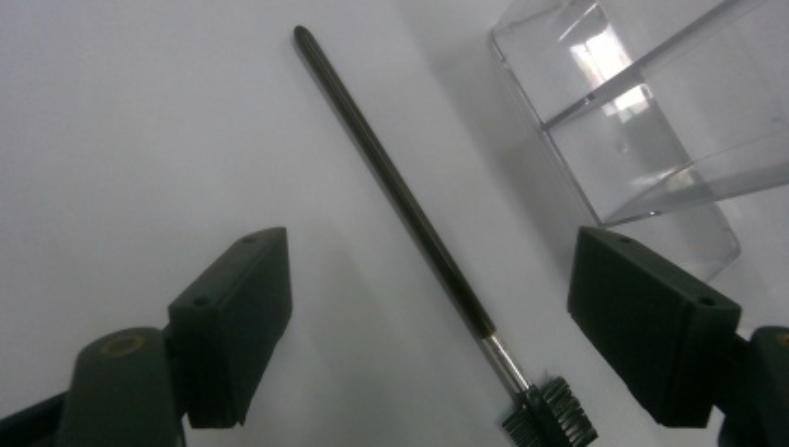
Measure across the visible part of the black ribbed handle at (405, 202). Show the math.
Real span ≈ 11.4 cm
Edge pixels: (297, 26), (488, 335)
Apparent span = √((488 − 297)² + (335 − 26)²) = 363 px
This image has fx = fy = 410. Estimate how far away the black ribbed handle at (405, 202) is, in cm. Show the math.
Distance = focal length × real span ÷ apparent span = 410 × 11.4 ÷ 363 = 12.9 cm
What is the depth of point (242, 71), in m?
0.124
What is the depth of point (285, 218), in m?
0.120
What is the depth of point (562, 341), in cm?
13.6
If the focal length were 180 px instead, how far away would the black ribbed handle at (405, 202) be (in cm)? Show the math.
Distance = focal length × real span ÷ apparent span = 180 × 11.4 ÷ 363 = 5.7 cm
